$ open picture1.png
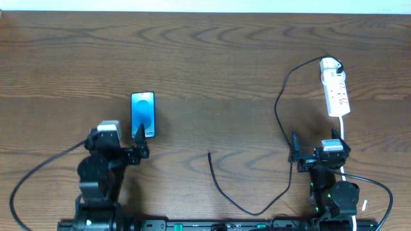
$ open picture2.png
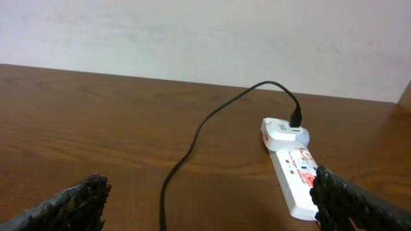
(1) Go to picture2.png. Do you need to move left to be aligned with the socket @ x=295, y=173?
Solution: no
